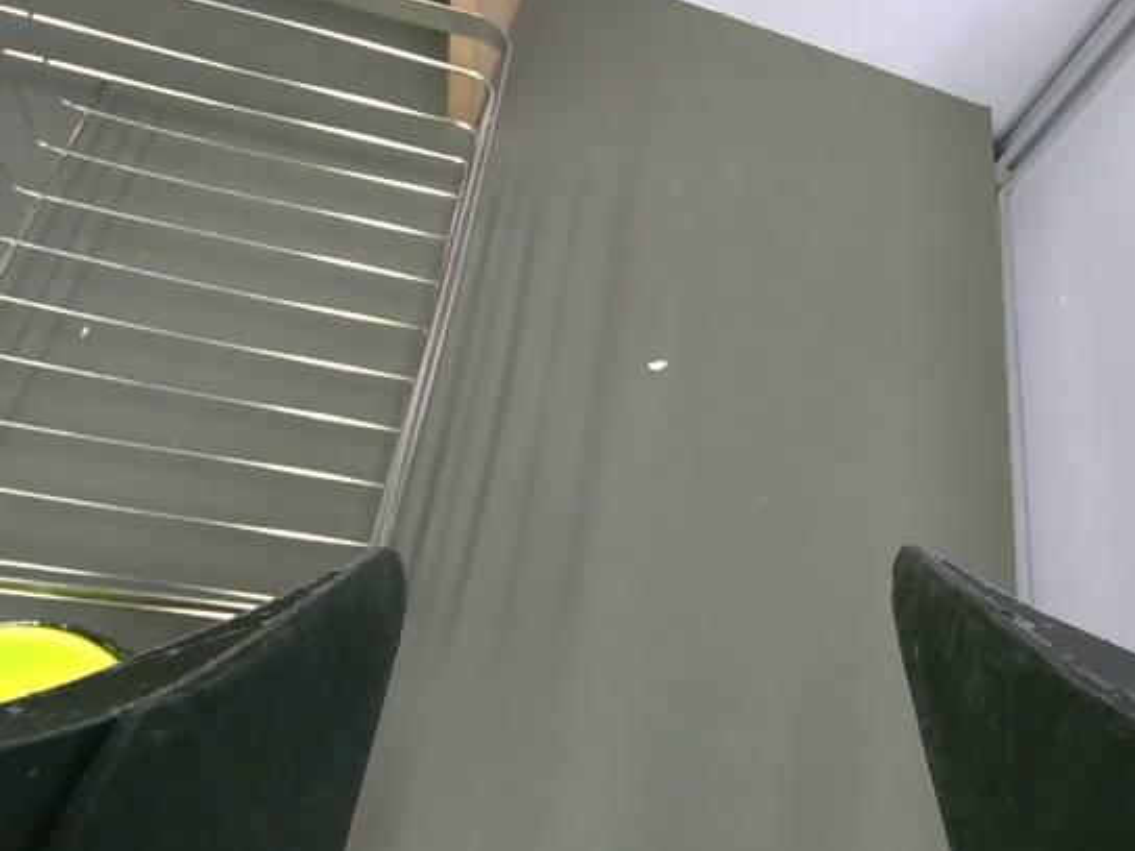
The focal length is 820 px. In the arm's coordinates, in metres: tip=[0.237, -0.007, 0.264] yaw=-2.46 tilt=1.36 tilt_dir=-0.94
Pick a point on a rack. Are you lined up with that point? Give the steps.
Rack: at (238, 205)
Going straight down, the gripper lands at: (515, 752)
Gap right in the image: about -0.178 m
Gap up in the image: about 0.278 m
Image right, in the arm's axes = (cos(yaw), sin(yaw)) = (cos(-2.46), sin(-2.46)) = (-0.777, -0.630)
Image up, in the arm's axes = (-sin(yaw), cos(yaw)) = (0.630, -0.777)
Move = gap right * image right + gap up * image up = -0.178 * (-0.777, -0.630) + 0.278 * (0.630, -0.777) = (0.313, -0.104) m
Goal = tip + move = (0.237, -0.007) + (0.313, -0.104) = (0.550, -0.111) m
Length of the move = sqrt(0.313^2 + (-0.104)^2) = 0.330 m
Lined up (within 0.02 m)? 0.330 >= 0.02, so no
